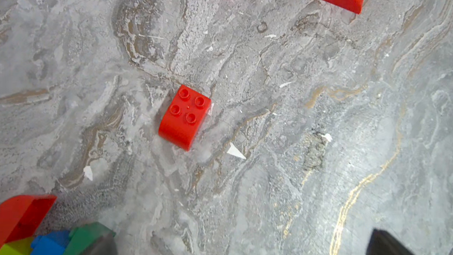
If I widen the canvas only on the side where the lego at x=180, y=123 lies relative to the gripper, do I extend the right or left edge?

left

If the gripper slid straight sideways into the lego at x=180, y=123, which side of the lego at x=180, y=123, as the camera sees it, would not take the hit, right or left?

left

